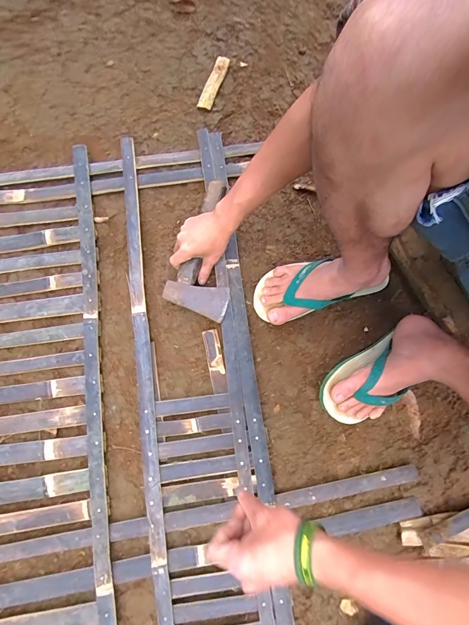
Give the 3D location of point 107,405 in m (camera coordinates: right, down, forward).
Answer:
(-0.232, 0.170, 0.599)

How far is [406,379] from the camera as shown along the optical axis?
541 mm

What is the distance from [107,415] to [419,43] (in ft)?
2.062

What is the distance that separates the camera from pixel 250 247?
676 mm

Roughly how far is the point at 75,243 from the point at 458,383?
0.721 m

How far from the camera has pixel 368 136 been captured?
0.704ft

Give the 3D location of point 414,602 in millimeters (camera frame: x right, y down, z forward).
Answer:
(147, 238, 269)

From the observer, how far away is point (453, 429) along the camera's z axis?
0.611 metres

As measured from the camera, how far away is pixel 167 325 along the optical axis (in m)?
0.637

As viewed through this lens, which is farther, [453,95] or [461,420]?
[461,420]

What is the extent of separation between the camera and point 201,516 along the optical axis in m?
0.562

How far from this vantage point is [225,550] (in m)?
0.359

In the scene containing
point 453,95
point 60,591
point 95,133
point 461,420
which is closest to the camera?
point 453,95

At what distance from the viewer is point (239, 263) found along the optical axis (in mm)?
655

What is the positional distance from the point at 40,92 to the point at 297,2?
64.1 cm

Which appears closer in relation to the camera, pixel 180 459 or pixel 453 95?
pixel 453 95

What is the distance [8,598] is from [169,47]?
1.111 meters

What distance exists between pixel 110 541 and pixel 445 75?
0.709 meters

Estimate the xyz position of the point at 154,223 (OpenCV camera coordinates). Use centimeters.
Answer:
(-16.7, -18.6, 69.0)

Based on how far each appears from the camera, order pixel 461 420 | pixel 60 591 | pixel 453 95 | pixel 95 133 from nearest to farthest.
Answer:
1. pixel 453 95
2. pixel 60 591
3. pixel 461 420
4. pixel 95 133

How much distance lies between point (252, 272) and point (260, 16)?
628 mm

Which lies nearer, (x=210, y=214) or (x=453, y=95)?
(x=453, y=95)

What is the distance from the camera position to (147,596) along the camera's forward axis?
54.8 cm
